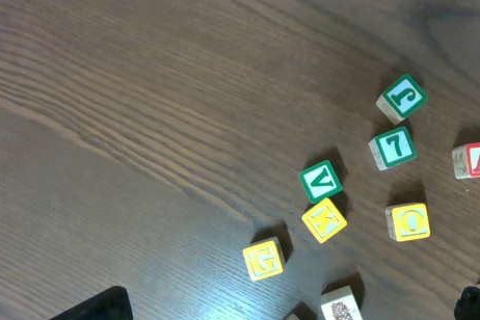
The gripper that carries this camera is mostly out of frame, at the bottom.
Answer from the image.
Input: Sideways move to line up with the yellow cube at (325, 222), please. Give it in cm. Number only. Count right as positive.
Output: 3.2
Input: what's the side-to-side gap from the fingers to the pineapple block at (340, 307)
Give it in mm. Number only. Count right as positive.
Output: 44
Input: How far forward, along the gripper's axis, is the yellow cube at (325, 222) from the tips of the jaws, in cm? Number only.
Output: 18.4
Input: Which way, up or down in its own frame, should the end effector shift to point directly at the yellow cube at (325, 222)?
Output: down
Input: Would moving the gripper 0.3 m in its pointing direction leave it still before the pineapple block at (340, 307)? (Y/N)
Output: N
